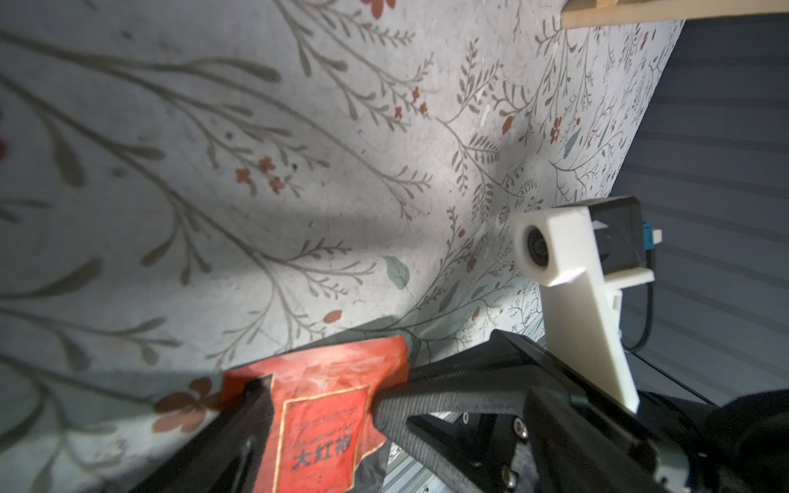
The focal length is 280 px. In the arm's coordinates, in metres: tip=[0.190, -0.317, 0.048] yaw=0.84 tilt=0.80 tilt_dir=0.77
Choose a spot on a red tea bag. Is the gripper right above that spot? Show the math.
Red tea bag: pixel (327, 381)
Going straight down, the gripper lands at: (339, 348)
Gap right in the image: about -0.008 m
Gap up in the image: about -0.011 m
Image right, in the arm's axes = (cos(yaw), sin(yaw)) = (cos(0.84), sin(0.84)) = (0.667, 0.745)
Image up, in the arm's axes = (-sin(yaw), cos(yaw)) = (-0.745, 0.667)
Move = gap right * image right + gap up * image up = -0.008 * (0.667, 0.745) + (-0.011) * (-0.745, 0.667) = (0.003, -0.013) m
New position = tip + move = (0.190, -0.317) + (0.003, -0.013) = (0.193, -0.330) m
Distance to move = sqrt(0.003^2 + (-0.013)^2) = 0.013 m
Lined up (within 0.02 m)? 0.013 < 0.02, so yes
